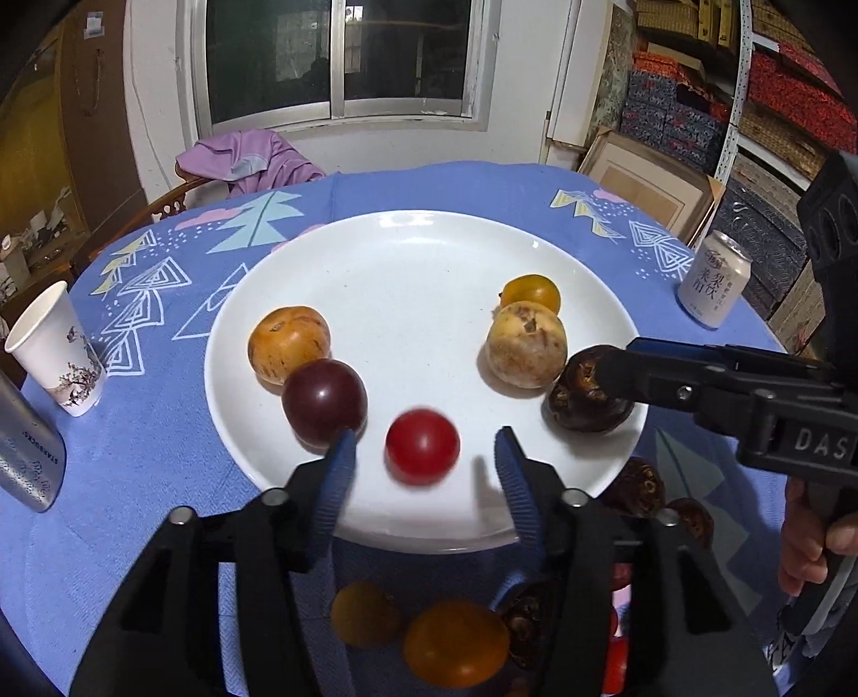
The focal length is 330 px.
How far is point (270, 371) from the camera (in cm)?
14.8
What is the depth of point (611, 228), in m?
0.369
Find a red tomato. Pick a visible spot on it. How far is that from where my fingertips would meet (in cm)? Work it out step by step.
Where the fingertips would meet: at (423, 439), depth ≈ 13.1 cm
Red tomato: at (421, 444), depth ≈ 11.1 cm
Ahead = object depth - fingertip depth = 11.1 - 13.1 = -2.0 cm
Right of the fingertips ≈ -0.1 cm
Down from the fingertips ≈ -0.3 cm
Total distance = √(ahead² + right² + down²) = √((-2.0)² + (-0.1)² + (-0.3)²) = 2.0 cm
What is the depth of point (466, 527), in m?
0.115
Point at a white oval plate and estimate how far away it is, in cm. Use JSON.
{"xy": [403, 286], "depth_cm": 23.8}
